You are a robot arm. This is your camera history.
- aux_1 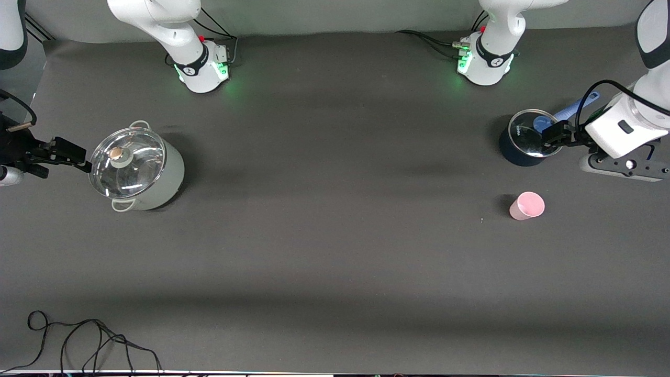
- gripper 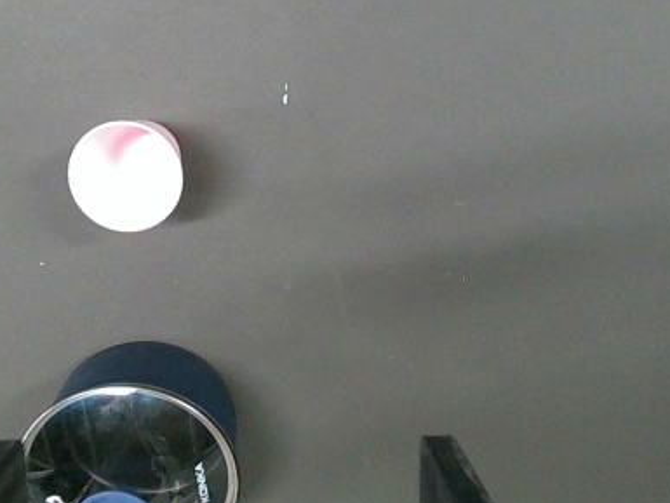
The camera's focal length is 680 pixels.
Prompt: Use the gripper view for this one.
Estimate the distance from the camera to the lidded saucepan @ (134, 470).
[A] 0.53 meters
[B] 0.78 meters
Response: A

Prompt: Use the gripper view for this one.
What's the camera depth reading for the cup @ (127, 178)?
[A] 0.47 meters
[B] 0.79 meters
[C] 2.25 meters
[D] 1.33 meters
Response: A

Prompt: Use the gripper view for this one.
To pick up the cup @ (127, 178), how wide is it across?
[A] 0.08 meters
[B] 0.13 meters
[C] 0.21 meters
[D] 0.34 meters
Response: A

